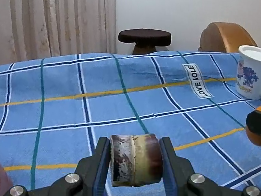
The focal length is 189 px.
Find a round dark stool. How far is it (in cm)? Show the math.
Pixel: (145, 36)
Edge pixels: (124, 43), (171, 38)
Apparent span = √((171 − 124)² + (43 − 38)²) = 47 px
True span ≈ 53.6 cm
Depth = focal length × true span ÷ apparent span = 189 × 53.6 ÷ 47 = 215.5 cm
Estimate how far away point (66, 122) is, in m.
0.28
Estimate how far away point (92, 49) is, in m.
2.12
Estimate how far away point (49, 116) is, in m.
0.29
